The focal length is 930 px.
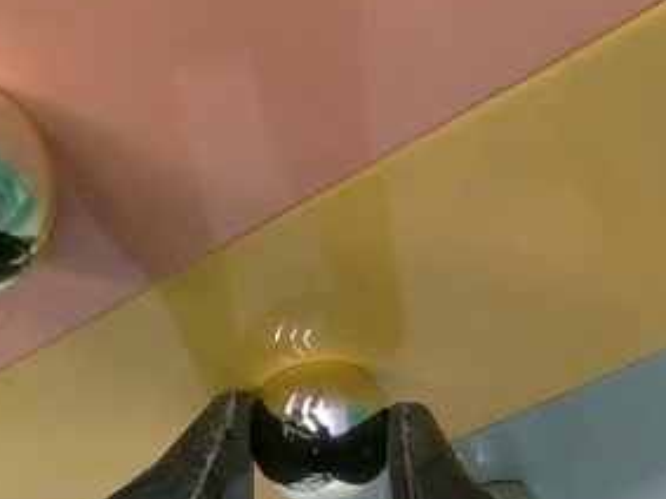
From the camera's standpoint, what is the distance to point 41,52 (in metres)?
0.094

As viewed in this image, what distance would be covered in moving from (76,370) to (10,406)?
0.49 inches

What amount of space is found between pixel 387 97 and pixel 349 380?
0.050 metres

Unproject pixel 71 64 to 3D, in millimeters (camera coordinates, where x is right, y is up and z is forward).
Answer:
(-26, 18, 95)

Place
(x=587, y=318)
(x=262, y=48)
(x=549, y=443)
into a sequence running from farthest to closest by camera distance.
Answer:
(x=549, y=443) > (x=587, y=318) > (x=262, y=48)

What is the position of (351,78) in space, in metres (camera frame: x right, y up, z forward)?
(0.002, 0.018, 0.101)

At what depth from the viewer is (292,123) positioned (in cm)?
10.4

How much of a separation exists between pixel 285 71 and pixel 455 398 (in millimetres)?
73

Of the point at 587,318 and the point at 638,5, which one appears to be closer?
the point at 638,5

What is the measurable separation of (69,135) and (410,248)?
0.046 meters

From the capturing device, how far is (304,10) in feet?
0.311

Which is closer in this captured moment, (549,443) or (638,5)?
(638,5)

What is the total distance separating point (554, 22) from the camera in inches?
3.93

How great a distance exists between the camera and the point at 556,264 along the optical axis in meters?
0.130

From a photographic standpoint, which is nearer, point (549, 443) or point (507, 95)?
point (507, 95)

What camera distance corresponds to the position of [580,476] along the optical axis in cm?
20.6

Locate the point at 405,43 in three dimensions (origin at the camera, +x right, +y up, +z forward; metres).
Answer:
(0.008, 0.022, 0.099)

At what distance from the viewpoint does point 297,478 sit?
0.458 ft

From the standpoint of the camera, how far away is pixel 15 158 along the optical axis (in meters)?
0.091

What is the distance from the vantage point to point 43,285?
116mm

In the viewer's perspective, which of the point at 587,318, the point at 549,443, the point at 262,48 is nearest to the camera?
the point at 262,48

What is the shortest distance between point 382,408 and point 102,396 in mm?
42

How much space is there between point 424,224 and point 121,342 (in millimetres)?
44
